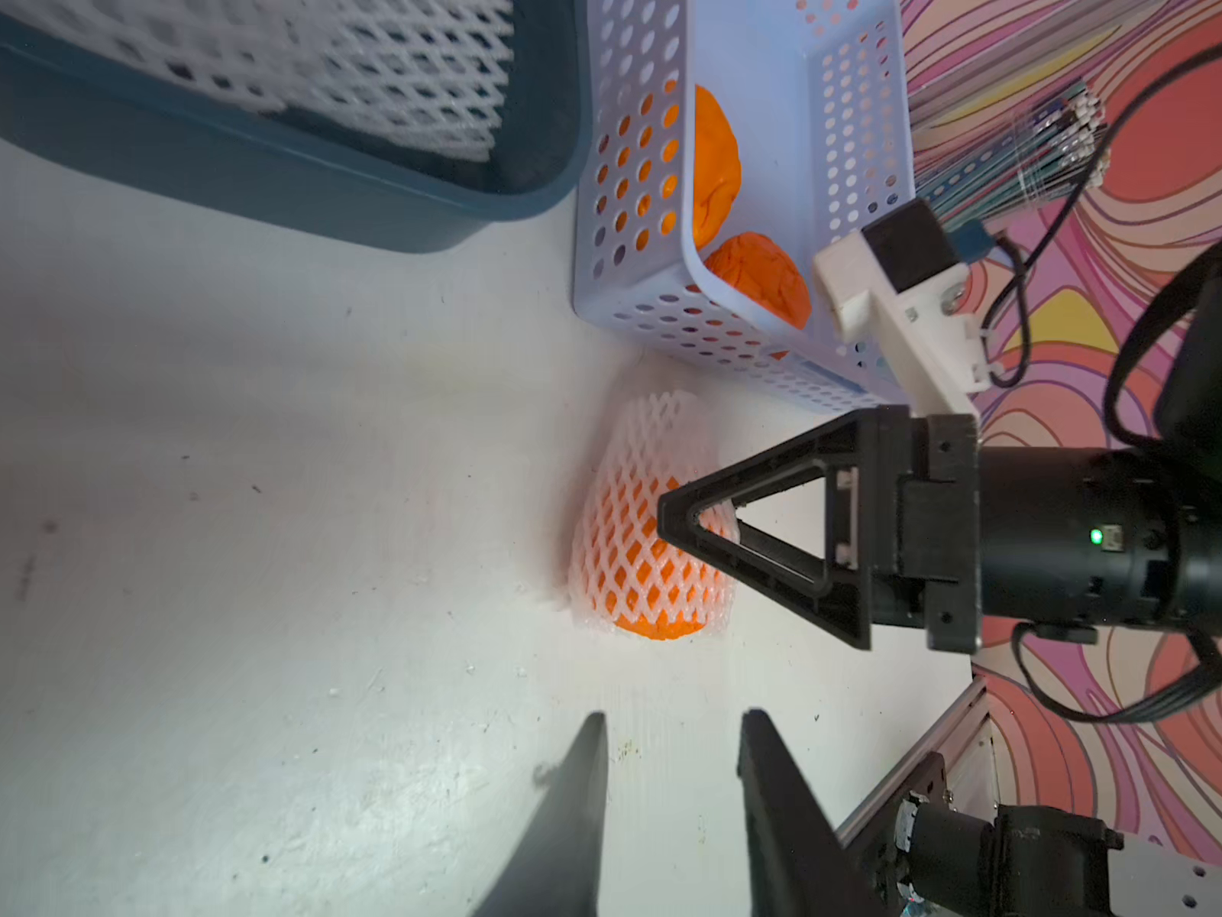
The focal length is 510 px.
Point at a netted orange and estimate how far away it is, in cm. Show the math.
Pixel: (654, 548)
Endpoints: (628, 397), (655, 640)
Apparent span = sqrt((655 - 628)**2 + (640 - 397)**2) = 244 px
Actual span ~ 9.5 cm
Distance = focal length * actual span / apparent span = 510 * 9.5 / 244 = 19.9 cm
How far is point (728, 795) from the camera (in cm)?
28.0
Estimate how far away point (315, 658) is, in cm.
15.4
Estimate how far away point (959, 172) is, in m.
0.464
